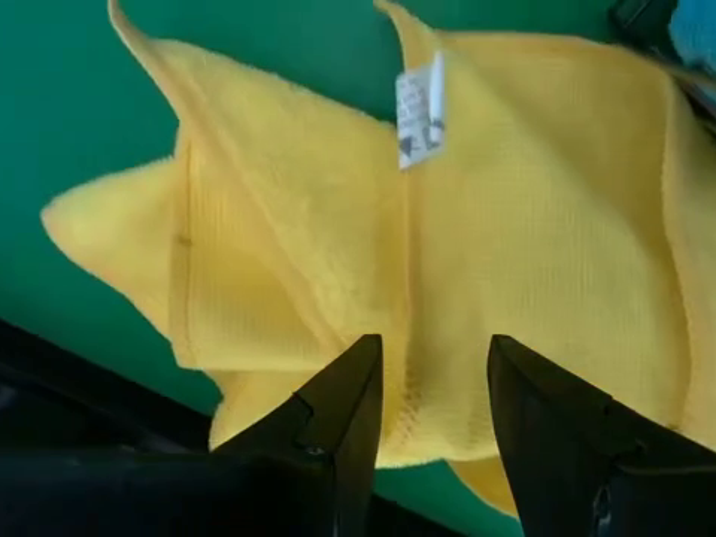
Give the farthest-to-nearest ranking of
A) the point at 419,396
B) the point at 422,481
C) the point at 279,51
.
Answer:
the point at 422,481 → the point at 279,51 → the point at 419,396

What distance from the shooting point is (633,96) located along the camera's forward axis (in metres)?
0.13

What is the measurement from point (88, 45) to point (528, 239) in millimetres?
151

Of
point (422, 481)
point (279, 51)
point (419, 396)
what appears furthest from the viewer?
point (422, 481)

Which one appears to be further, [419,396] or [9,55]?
[9,55]

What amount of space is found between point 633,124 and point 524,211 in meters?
0.04

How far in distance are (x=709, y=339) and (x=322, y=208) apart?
11.4cm

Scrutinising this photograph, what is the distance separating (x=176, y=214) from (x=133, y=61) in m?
0.06

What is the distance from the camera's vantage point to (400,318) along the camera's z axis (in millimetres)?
130

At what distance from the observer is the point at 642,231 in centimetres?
13.3

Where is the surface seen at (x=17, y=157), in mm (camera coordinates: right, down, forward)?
(-119, -39, 172)

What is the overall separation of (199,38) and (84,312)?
111mm

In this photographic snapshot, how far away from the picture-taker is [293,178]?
0.14 metres

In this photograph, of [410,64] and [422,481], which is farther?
[422,481]

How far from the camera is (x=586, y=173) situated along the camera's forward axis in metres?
0.14

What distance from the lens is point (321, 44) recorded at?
6.01 inches

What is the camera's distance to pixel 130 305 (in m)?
0.19

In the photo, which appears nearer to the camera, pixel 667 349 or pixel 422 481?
pixel 667 349

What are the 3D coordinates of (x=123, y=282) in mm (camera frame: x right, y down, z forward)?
(-79, 5, 164)

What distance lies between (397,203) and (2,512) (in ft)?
0.38

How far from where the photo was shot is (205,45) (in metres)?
0.15

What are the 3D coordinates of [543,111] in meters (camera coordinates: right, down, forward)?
(0.054, -0.045, 0.137)

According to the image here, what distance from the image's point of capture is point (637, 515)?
1.94 inches
